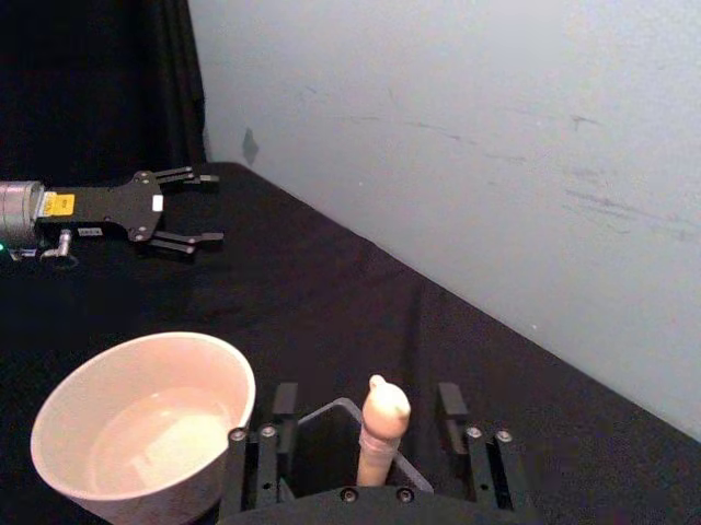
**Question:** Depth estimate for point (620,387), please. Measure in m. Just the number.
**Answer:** 0.389

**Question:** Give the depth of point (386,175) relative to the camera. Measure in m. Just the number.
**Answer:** 0.552

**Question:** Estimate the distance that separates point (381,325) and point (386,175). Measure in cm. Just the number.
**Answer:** 20.2

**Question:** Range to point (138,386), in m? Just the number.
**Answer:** 0.327

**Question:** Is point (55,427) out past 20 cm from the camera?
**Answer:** Yes

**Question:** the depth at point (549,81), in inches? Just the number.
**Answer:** 14.1

